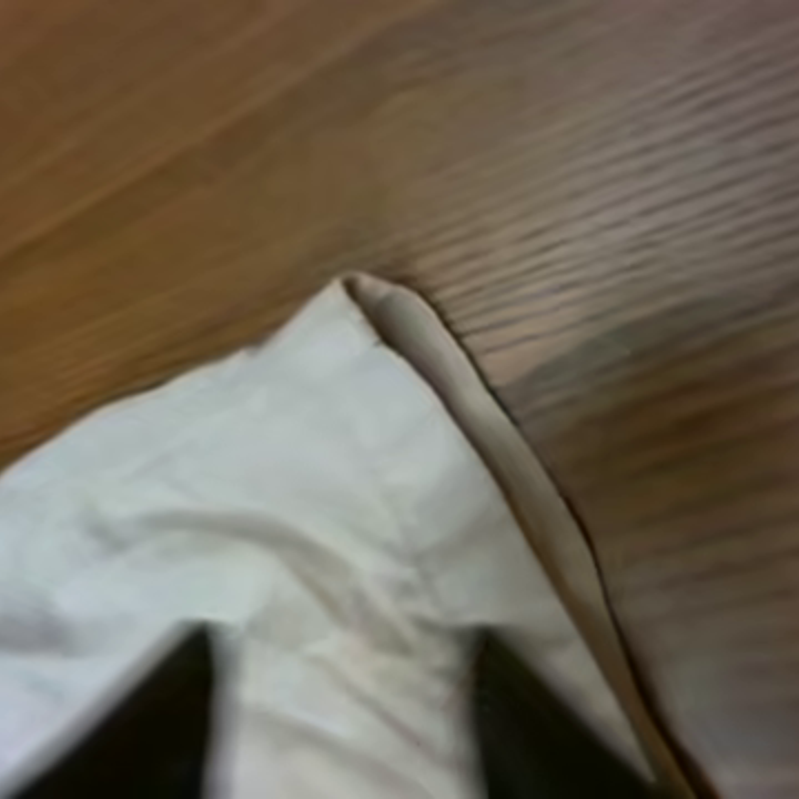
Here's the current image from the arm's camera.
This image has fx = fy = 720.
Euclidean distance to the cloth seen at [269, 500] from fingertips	12.6 centimeters
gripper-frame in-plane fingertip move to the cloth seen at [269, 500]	2.2 centimeters to the left, then 4.9 centimeters down
